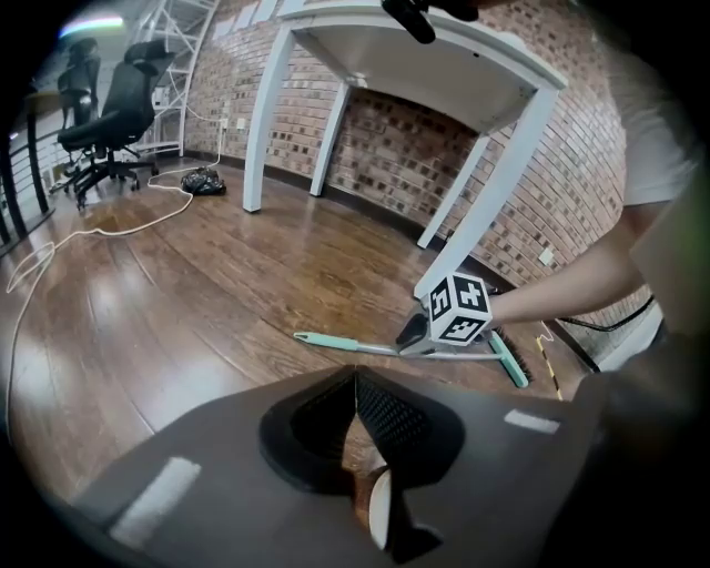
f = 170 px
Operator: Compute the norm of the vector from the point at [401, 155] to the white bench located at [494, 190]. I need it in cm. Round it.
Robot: roughly 67 centimetres
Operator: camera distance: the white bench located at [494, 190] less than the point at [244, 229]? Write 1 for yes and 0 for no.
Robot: 1
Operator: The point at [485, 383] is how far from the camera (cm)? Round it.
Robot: roughly 35 centimetres
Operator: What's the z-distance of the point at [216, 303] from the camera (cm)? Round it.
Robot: roughly 28 centimetres
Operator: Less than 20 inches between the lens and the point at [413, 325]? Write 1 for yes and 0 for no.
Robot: 1
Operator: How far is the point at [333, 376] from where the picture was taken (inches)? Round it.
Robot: roughly 4 inches
